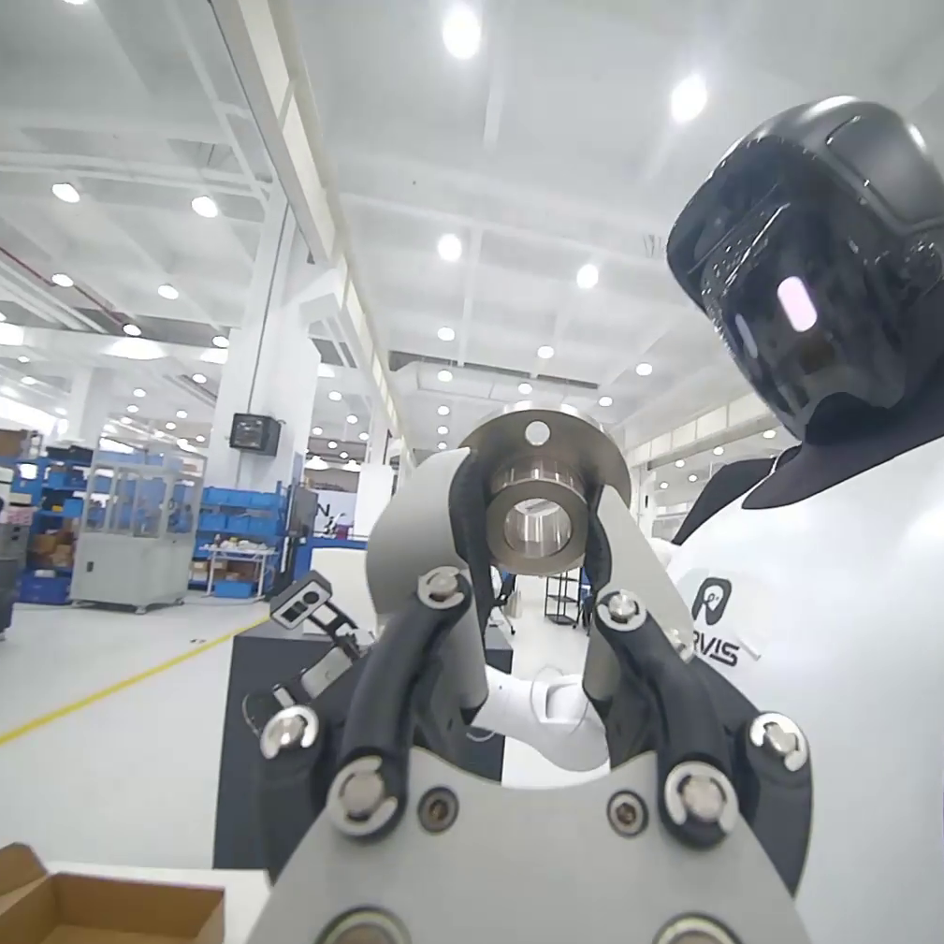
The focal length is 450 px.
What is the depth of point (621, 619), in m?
0.089
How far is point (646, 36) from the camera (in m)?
3.045
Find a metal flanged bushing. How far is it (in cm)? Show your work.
Location: (541, 460)
Edges: (531, 403), (573, 567)
Size in pixels = √((573 − 531)² + (567 − 403)²) = 169 px
True size ≈ 5.1 cm
Depth = focal length × true size / size in pixels = 450 × 5.1 / 169 = 13.6 cm
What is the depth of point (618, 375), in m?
7.337
